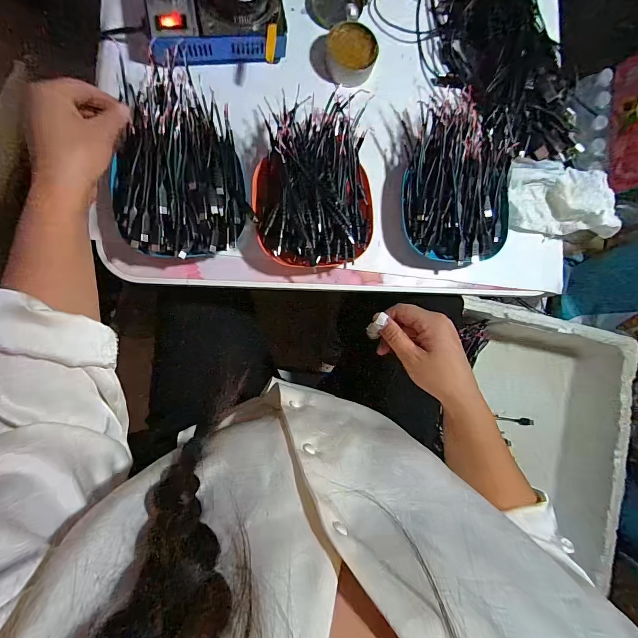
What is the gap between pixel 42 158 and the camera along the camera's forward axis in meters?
0.27

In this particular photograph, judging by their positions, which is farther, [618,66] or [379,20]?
[618,66]

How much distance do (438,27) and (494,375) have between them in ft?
2.41

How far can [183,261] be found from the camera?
0.41m

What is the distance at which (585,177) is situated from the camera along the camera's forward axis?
0.43 metres

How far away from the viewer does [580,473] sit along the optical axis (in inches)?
28.54

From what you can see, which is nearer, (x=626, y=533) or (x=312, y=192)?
(x=312, y=192)

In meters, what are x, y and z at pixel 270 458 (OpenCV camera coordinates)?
(-0.038, 0.111, 0.277)

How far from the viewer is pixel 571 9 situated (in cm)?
89.5

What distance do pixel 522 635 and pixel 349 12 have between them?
1.995 feet

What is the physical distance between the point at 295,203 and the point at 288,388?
0.657 feet

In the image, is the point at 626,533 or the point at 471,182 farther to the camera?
the point at 626,533

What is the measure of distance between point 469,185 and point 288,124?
0.727ft

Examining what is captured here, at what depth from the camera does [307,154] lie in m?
0.38

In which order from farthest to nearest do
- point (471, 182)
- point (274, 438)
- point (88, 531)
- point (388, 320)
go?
point (471, 182) → point (388, 320) → point (274, 438) → point (88, 531)

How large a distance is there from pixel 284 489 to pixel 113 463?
16.7cm

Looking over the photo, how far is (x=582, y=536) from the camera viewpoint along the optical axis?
0.69 metres

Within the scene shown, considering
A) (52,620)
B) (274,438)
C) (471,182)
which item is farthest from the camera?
(471,182)

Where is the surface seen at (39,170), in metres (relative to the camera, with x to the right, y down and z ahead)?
(-0.218, -0.116, 0.271)

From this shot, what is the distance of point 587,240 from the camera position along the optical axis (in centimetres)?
101.8

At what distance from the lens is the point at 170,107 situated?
0.35 metres

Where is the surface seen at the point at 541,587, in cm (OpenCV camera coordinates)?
(14.6, 17.6, 22.7)

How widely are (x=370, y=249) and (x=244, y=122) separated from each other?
0.712ft
